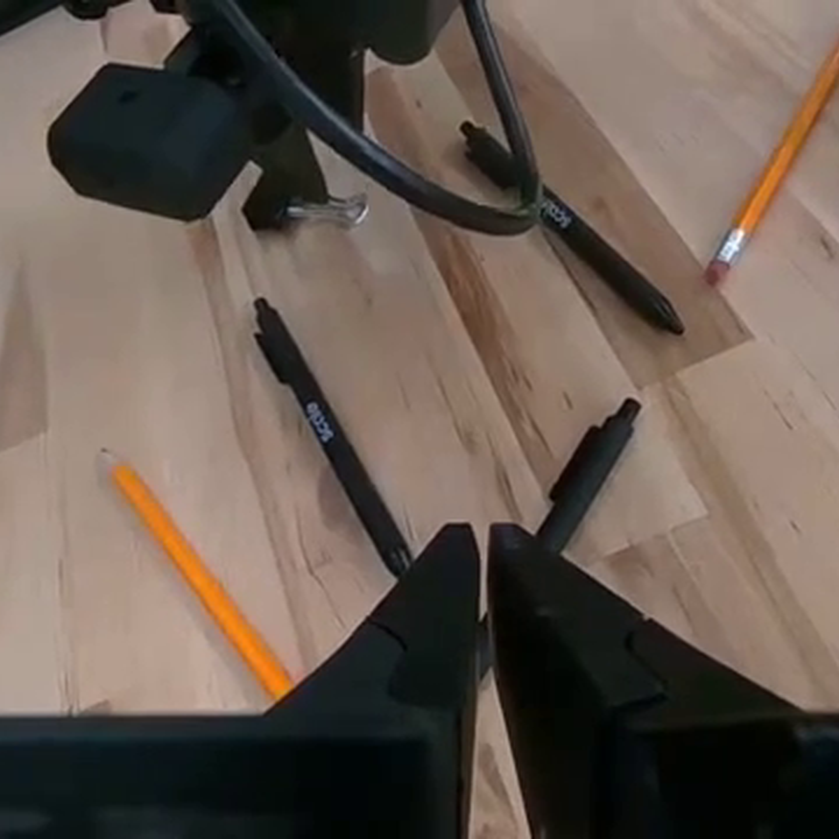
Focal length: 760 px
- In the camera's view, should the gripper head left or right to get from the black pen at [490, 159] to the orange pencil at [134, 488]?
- Left.
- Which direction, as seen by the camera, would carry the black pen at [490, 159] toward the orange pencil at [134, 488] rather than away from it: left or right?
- Left.
